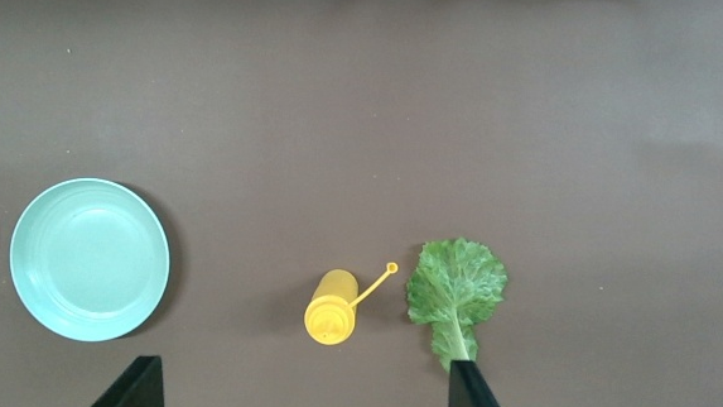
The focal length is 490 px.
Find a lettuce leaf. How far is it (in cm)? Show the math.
Location: (456, 286)
Endpoints: (431, 340), (476, 243)
Size in pixels = √((476 - 431)² + (340 - 243)²) = 107 px
Actual size ≈ 12.6 cm
Depth = focal length × actual size / size in pixels = 490 × 12.6 / 107 = 57.7 cm
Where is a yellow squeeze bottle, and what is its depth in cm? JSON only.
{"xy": [329, 317], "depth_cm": 44.8}
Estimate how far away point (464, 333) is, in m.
0.58
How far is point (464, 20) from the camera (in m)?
0.58
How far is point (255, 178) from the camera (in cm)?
60.0
